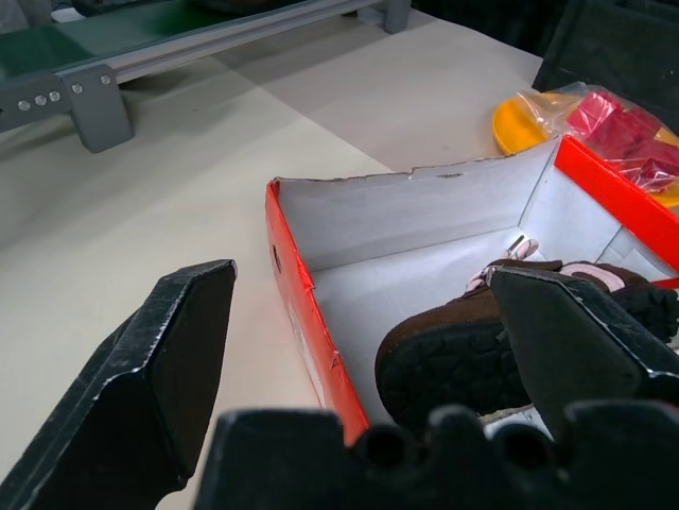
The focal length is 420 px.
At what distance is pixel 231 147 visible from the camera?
0.394 m

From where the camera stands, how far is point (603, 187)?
25.9 centimetres

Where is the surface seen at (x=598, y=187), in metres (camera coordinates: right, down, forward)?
(0.166, -0.043, 0.262)

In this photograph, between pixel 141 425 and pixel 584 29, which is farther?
pixel 584 29

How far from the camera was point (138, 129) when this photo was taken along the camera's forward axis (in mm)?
406

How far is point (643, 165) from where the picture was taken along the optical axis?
363 millimetres

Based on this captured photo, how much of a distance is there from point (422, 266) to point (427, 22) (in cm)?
56.2

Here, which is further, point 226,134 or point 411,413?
point 226,134

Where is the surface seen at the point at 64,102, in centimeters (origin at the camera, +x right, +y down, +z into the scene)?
(-22.5, -12.6, 34.1)

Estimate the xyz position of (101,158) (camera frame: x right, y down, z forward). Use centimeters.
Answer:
(-20.8, -8.5, 36.7)

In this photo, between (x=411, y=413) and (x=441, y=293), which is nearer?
(x=411, y=413)

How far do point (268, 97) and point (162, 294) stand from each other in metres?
0.437

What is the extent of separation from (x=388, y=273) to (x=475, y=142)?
0.714ft

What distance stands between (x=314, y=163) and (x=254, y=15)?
213 mm

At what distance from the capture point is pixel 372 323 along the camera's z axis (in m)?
0.262

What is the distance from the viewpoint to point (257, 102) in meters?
0.458

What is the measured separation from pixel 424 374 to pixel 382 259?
0.121 meters

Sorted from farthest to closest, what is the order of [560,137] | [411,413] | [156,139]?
[156,139] → [560,137] → [411,413]

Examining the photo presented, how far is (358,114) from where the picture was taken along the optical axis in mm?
450

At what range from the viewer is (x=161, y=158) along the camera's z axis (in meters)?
0.372

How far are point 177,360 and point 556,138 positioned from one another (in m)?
0.289

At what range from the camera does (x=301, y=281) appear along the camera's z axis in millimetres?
183

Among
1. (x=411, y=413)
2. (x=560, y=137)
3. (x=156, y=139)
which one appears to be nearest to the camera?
(x=411, y=413)
